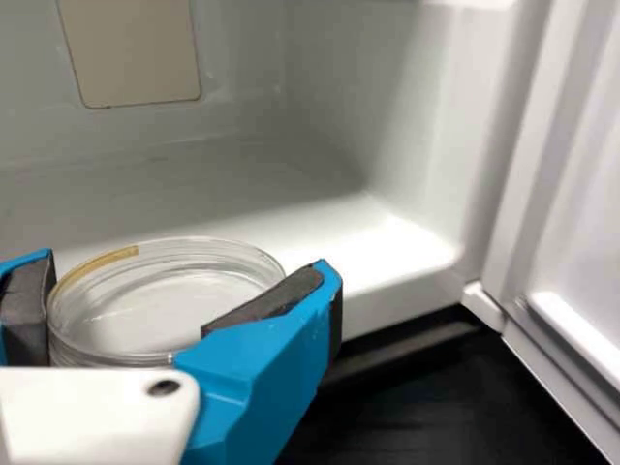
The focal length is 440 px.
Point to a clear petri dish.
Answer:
[159,295]

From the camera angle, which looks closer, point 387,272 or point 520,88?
point 520,88

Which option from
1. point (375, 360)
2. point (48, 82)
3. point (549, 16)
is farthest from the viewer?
point (48, 82)

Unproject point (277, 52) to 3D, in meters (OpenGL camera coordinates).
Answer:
(-0.029, 0.180, -0.448)

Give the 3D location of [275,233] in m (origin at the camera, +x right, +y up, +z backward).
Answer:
(-0.023, -0.004, -0.325)

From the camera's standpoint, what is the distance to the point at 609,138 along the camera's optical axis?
0.180 m

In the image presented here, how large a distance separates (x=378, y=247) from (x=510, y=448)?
0.453 feet

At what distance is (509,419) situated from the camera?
0.259 meters

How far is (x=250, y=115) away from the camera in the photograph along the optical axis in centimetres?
46.9

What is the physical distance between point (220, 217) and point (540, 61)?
0.240 m

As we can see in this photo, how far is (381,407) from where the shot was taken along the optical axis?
270mm

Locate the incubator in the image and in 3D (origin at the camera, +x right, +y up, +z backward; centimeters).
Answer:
(319, 218), at (1.0, 0.8, -34.6)

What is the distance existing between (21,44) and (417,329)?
0.379 meters

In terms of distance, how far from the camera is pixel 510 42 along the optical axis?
20.4 cm

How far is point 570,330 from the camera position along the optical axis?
20.5 centimetres

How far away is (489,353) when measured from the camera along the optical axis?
0.306 m

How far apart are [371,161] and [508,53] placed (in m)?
0.158

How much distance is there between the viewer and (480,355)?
1.000ft

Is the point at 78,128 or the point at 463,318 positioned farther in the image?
the point at 78,128
